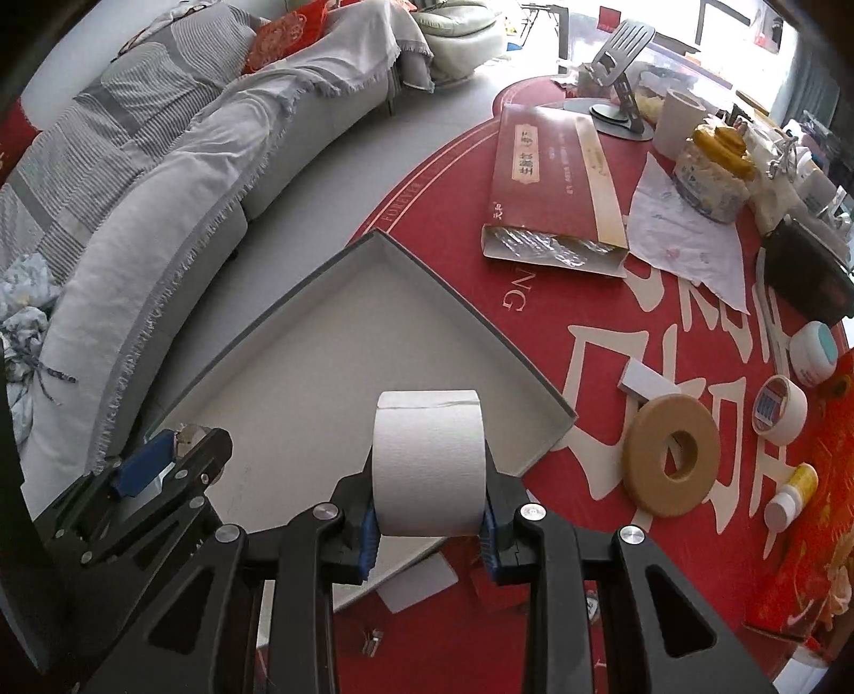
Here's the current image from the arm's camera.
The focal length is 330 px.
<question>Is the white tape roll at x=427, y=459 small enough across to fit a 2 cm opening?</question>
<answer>No.</answer>
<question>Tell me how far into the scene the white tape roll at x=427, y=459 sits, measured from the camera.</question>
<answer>8.6 cm.</answer>
